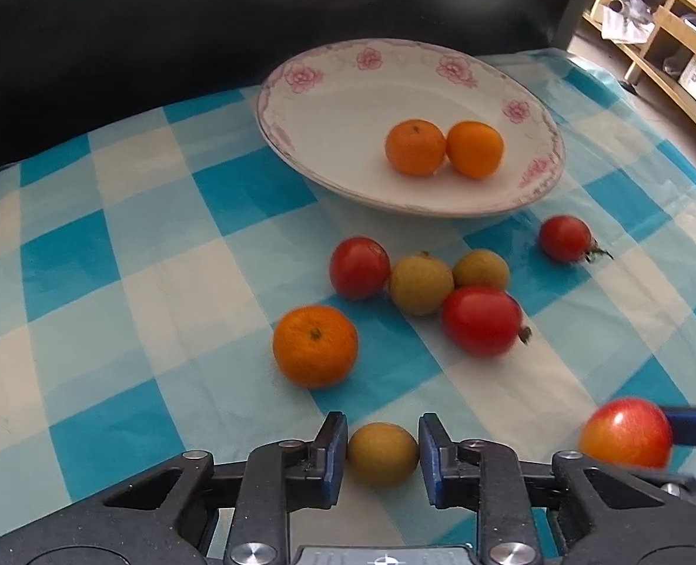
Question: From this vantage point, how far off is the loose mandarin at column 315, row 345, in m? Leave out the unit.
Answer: 0.159

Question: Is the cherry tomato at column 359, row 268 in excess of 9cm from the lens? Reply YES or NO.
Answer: YES.

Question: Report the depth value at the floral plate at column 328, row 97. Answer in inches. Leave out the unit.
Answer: 10.8

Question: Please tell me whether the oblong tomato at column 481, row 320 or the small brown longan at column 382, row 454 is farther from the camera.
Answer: oblong tomato

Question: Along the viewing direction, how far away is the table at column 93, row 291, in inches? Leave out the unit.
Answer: 7.4

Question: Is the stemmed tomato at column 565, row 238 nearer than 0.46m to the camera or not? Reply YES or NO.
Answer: YES.

